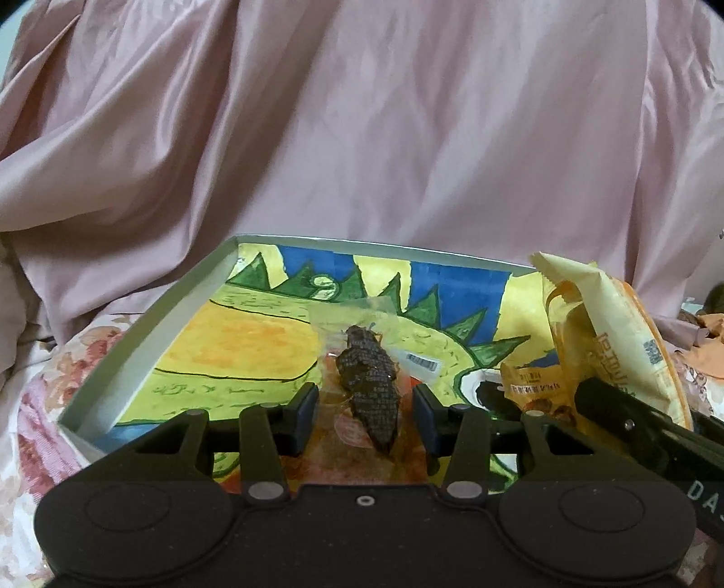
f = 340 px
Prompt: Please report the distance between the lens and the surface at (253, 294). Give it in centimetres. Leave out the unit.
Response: 29.0

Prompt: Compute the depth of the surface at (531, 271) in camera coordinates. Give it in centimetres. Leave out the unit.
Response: 30.3

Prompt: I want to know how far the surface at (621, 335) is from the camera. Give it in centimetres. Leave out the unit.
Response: 11.6

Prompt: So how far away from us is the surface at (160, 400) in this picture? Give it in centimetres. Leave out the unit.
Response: 17.3

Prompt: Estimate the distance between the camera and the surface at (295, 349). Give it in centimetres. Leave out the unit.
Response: 22.7

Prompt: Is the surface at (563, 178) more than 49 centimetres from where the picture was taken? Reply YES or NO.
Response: NO

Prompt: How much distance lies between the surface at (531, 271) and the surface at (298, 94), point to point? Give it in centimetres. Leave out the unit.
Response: 32.2

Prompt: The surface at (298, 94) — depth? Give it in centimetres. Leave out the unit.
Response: 32.9

